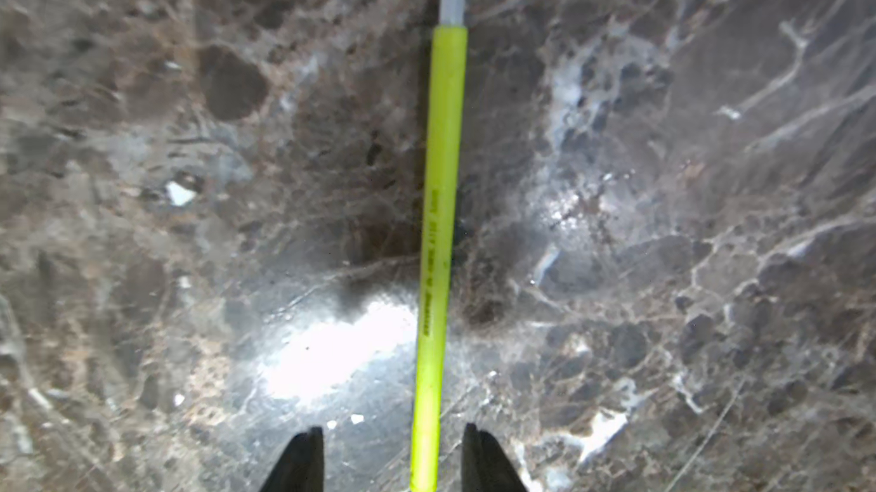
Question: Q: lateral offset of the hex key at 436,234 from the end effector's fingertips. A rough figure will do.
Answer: 1 centimetre to the right.

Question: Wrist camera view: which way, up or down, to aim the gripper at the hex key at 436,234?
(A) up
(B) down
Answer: (A)

